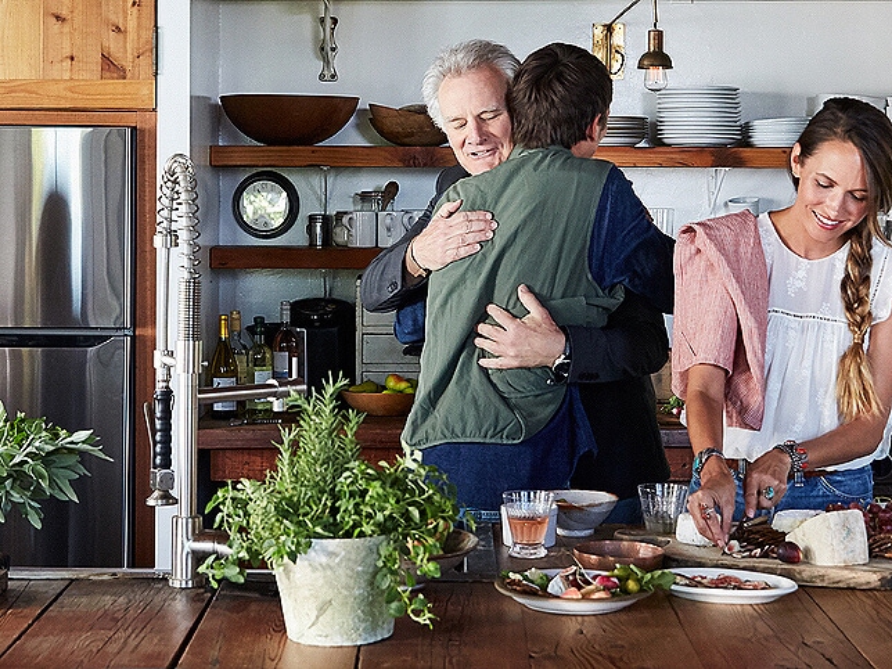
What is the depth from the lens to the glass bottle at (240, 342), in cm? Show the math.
Edge pixels: (233, 310), (245, 384)
Physical size across the line of sight: about 23.3 cm
Size in pixels = sqrt((245 - 233)^2 + (384 - 310)^2) = 75 px
Focal length: about 1350 px
Depth = focal length * physical size / size in pixels = 1350 * 23.3 / 75 = 419.4 cm
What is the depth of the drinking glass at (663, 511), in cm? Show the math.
Edge pixels: (663, 482), (663, 534)
Physical size across the line of sight: about 8.5 cm
Size in pixels = 534 - 482 = 52 px
Depth = focal length * physical size / size in pixels = 1350 * 8.5 / 52 = 220.7 cm
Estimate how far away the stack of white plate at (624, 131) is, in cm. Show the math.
Edge pixels: (606, 130), (648, 131)
Physical size across the line of sight: about 13.1 cm
Size in pixels = sqrt((648 - 606)^2 + (131 - 130)^2) = 42 px
Depth = focal length * physical size / size in pixels = 1350 * 13.1 / 42 = 421.1 cm
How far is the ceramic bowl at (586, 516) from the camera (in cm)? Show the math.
Edge pixels: (555, 500), (618, 500)
Physical size across the line of sight: about 10.3 cm
Size in pixels = 618 - 555 = 63 px
Depth = focal length * physical size / size in pixels = 1350 * 10.3 / 63 = 220.7 cm
